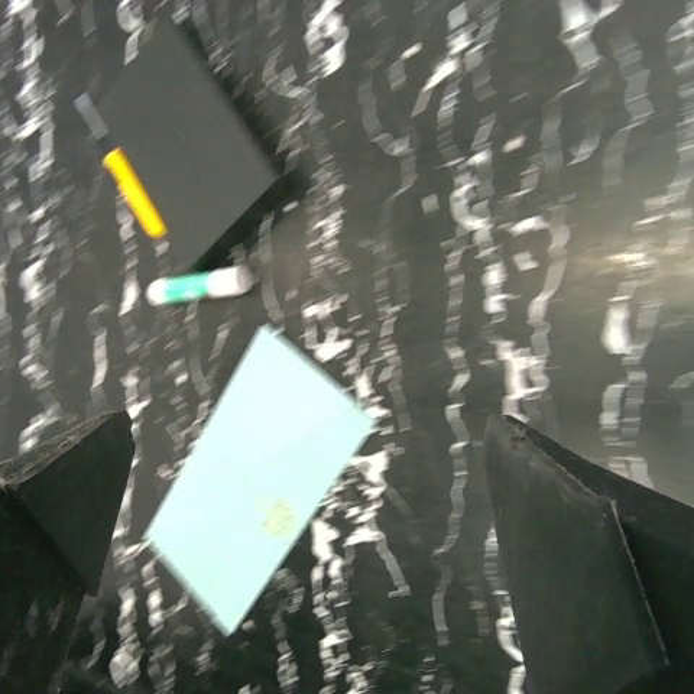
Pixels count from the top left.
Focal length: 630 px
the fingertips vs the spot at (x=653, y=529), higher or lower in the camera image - Higher
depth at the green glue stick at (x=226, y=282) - 44.8 cm
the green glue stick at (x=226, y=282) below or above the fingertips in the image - Above
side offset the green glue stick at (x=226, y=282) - Left 6.8 cm
